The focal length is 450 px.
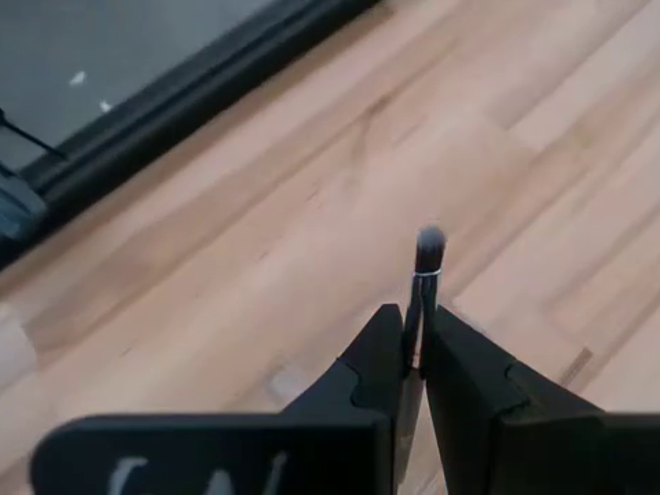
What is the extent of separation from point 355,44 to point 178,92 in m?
0.11

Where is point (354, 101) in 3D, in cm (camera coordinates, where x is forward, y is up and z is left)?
(27.0, 8.9, -1.5)

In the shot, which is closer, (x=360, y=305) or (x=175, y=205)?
(x=360, y=305)

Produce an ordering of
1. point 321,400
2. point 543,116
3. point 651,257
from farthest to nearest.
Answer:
point 543,116, point 651,257, point 321,400

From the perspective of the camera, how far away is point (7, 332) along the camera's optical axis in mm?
242

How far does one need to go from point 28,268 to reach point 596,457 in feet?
0.94

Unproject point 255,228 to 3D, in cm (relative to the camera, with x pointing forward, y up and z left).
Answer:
(24.5, 1.0, 3.9)

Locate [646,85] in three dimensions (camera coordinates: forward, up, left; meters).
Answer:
(0.246, 0.097, -0.189)

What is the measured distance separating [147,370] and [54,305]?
0.215 feet

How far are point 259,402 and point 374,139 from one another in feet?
0.50

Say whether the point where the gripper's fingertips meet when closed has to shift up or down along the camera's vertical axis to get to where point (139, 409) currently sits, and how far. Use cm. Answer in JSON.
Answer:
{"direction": "down", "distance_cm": 5.6}

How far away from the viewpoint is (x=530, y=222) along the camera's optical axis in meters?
0.22

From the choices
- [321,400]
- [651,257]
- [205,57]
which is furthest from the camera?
[205,57]

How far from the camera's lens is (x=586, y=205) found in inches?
8.75

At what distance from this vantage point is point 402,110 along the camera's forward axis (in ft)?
0.86

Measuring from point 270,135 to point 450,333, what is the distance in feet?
0.69

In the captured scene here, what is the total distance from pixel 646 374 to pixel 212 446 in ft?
0.72

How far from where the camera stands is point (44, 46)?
160.7 cm

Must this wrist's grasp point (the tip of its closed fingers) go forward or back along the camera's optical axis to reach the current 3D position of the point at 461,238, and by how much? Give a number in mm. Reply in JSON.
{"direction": "forward", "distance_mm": 117}

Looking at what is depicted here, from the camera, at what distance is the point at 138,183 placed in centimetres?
26.8

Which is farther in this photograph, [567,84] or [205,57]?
[205,57]

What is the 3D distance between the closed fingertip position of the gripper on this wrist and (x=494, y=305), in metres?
0.12

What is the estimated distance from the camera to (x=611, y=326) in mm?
197

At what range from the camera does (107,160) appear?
0.26m

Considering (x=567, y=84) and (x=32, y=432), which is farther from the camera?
(x=567, y=84)

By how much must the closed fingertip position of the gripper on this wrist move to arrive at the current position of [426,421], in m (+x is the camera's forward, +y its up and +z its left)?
(0.084, -0.056, -0.022)

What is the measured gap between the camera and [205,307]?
0.23 meters
